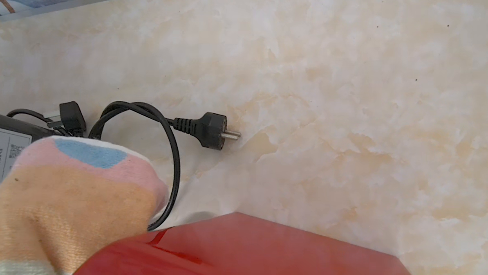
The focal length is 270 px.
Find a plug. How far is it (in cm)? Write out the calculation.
Pixel: (207, 127)
Edge pixels: (168, 121), (239, 136)
Apparent size = sqrt((239 - 168)^2 + (136 - 121)^2) = 73 px
Physical size: about 8.0 cm
Depth = focal length * physical size / apparent size = 270 * 8.0 / 73 = 29.6 cm
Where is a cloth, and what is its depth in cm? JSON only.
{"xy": [79, 196], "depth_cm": 15.8}
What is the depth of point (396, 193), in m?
0.281
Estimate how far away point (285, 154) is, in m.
0.308
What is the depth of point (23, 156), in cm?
16.9
